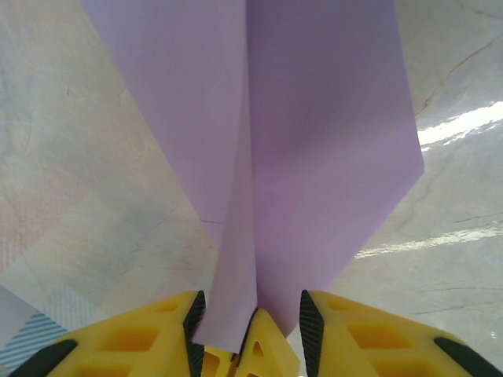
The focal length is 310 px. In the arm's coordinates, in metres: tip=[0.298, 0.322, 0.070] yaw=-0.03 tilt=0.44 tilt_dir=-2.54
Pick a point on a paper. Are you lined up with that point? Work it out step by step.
Paper: at (294, 180)
Going straight down, the gripper lands at: (298, 189)
Offset right in the image ≈ -0.002 m
Offset up in the image ≈ 0.005 m
Image right, in the arm's axes = (cos(yaw), sin(yaw)) = (cos(-0.03), sin(-0.03)) = (1.000, -0.030)
Image up, in the arm's axes = (-sin(yaw), cos(yaw)) = (0.030, 1.000)
Move = offset right × image right + offset up × image up = -0.002 × (1.000, -0.030) + 0.005 × (0.030, 1.000) = (-0.002, 0.005) m
New position = tip + move = (0.298, 0.322) + (-0.002, 0.005) = (0.296, 0.327) m
Length of the move = √((-0.002)² + 0.005²) = 0.005 m
Lined up (within 0.02 m)? 0.005 < 0.02, so yes
